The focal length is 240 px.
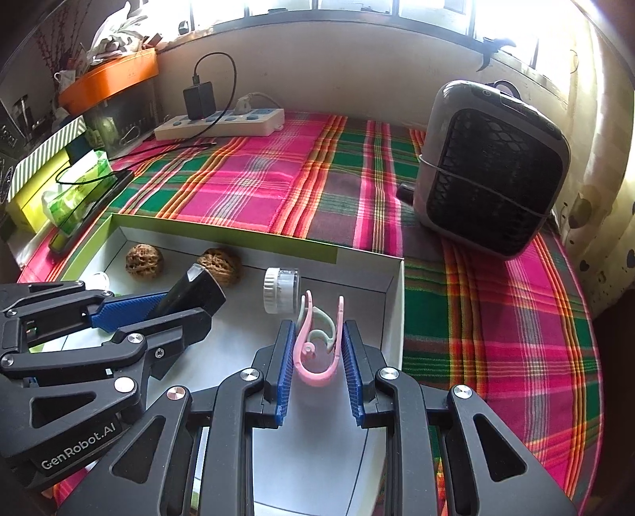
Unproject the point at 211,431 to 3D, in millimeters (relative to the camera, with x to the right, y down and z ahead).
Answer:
(-28, 45, 51)

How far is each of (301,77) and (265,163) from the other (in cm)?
24.8

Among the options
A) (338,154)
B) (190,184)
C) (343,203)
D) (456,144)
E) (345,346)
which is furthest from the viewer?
(338,154)

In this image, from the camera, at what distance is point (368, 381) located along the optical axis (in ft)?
0.24

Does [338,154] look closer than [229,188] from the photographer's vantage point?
No

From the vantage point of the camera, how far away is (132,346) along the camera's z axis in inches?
2.77

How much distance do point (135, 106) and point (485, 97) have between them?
625mm

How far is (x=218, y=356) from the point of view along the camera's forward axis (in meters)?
0.13

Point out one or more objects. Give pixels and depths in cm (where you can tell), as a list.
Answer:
- white cap (279,290): 12.7 cm
- grey desk fan (492,171): 12.6 cm
- green tissue pack (75,191)
- black charger (199,101): 31.1 cm

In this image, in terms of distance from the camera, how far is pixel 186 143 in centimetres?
32.9

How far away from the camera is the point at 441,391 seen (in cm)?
6.9

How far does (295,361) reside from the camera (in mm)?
102

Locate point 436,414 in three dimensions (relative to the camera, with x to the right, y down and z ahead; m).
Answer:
(0.039, 0.048, 0.062)

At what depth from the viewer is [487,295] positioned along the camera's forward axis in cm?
15.5

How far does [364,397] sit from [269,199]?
0.19 meters

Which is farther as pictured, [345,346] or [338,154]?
[338,154]

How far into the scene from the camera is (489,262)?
0.18 meters

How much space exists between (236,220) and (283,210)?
0.04m
